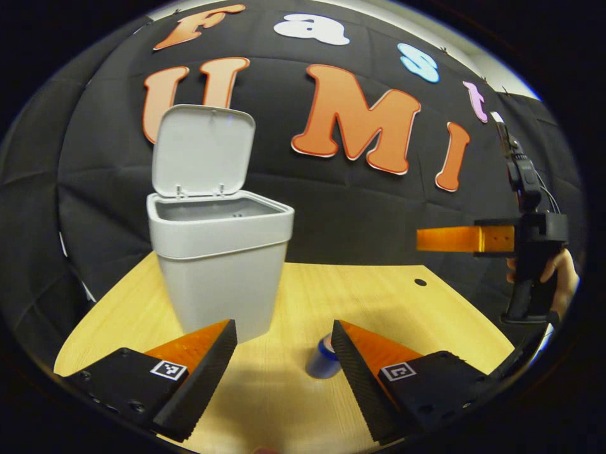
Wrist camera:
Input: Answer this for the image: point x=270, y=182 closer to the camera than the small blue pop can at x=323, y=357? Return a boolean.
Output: False
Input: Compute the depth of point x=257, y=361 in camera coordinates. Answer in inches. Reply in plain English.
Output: The z-distance from the camera to point x=257, y=361 is 11.8 inches.
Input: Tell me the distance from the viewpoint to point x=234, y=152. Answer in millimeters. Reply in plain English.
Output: Point x=234, y=152 has a depth from the camera of 388 millimeters.
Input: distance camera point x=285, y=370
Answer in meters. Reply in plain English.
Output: From the lens, point x=285, y=370 is about 0.290 meters away.
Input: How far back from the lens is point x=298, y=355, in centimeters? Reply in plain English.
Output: From where the picture was taken, point x=298, y=355 is about 33.0 centimeters away.
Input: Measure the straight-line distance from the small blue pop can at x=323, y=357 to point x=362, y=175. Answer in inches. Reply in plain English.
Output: The estimated distance from point x=362, y=175 to the small blue pop can at x=323, y=357 is 19.8 inches.
